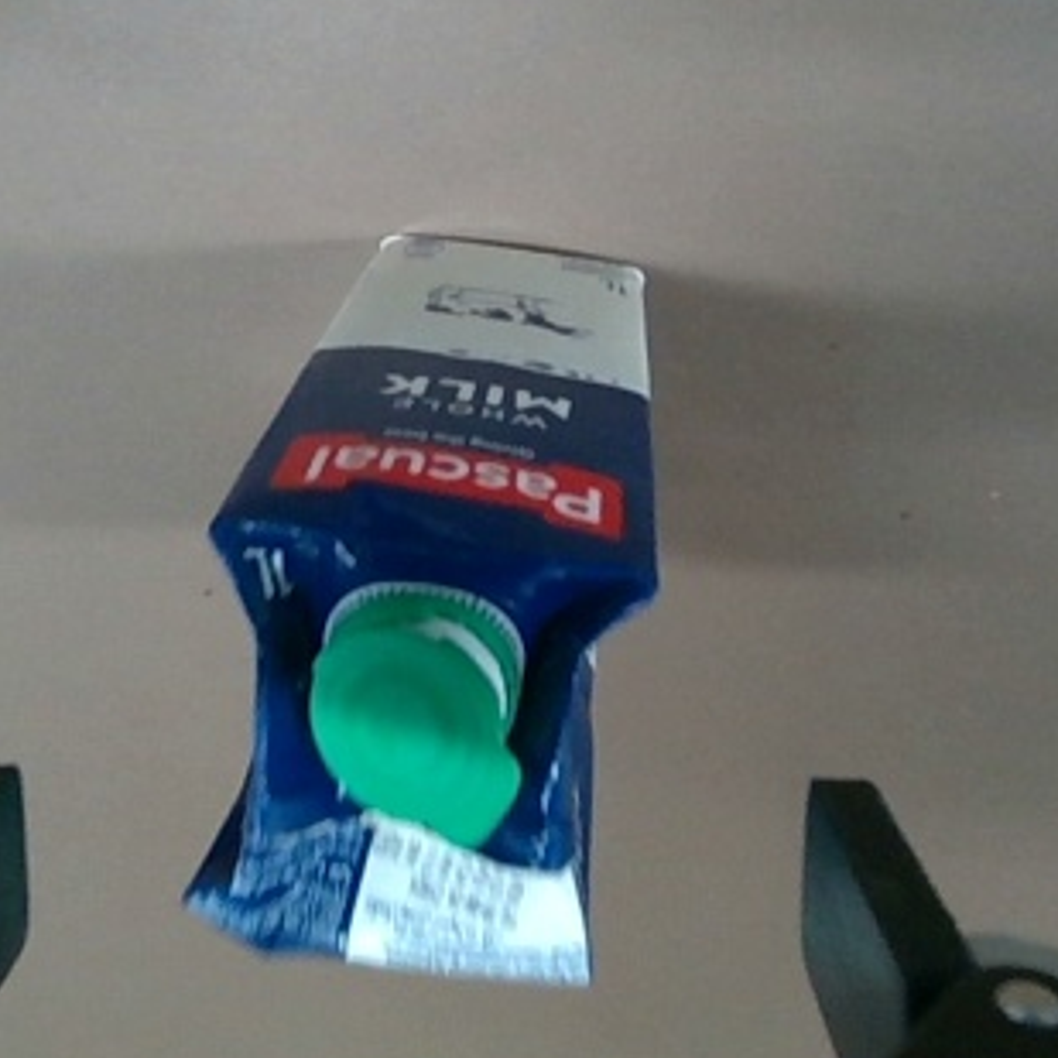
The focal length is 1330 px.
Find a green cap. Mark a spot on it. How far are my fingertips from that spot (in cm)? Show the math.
Where the fingertips would meet: at (417, 852), depth ≈ 16.4 cm
Green cap: at (416, 669), depth ≈ 18.1 cm
Ahead = object depth - fingertip depth = 18.1 - 16.4 = 1.7 cm
Right of the fingertips ≈ -0.1 cm
Down from the fingertips ≈ -1.9 cm
Total distance = √(ahead² + right² + down²) = √(1.7² + (-0.1)² + (-1.9)²) = 2.6 cm
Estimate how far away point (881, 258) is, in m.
0.370
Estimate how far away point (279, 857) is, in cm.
19.9
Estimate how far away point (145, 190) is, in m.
0.377
